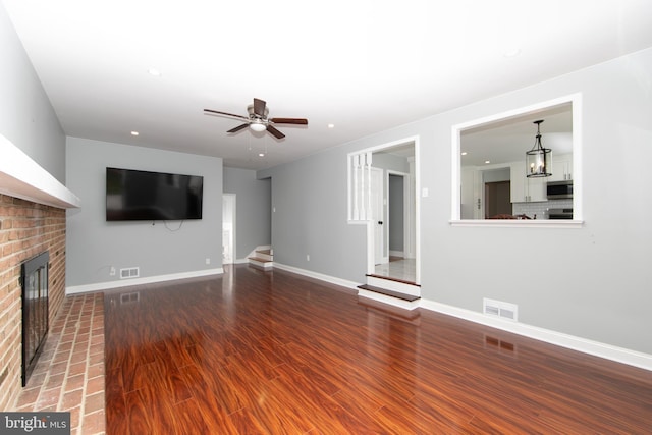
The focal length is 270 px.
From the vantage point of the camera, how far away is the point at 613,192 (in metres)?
2.44

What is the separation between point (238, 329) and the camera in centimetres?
309

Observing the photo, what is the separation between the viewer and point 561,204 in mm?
6262

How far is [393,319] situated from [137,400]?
2.65 meters

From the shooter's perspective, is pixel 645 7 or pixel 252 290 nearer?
pixel 645 7

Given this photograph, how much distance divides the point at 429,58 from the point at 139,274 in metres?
5.84

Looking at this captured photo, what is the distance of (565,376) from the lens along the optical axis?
86.0 inches

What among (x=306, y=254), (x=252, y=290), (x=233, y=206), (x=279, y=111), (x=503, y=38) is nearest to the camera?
(x=503, y=38)

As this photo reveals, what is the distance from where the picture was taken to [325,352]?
2.55 m

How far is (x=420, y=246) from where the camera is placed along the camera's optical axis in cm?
391

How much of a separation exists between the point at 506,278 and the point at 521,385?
4.29ft

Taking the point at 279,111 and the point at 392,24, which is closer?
the point at 392,24

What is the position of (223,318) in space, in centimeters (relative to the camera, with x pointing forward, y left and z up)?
(342, 129, -127)

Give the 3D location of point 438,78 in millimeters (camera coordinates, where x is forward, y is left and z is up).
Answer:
(2729, -1132, 1394)

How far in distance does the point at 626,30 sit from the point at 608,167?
1.09 m

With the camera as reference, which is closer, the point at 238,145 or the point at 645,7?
the point at 645,7

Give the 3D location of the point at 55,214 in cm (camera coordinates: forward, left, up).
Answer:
(349, 348, 4)

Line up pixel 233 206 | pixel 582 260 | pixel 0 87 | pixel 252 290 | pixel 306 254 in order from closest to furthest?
pixel 0 87 < pixel 582 260 < pixel 252 290 < pixel 306 254 < pixel 233 206

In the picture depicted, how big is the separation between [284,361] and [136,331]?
1855mm

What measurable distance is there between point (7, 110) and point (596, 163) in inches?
188

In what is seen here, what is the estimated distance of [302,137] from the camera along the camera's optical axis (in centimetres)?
463

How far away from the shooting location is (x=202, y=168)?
599 centimetres

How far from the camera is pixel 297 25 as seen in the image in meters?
1.99
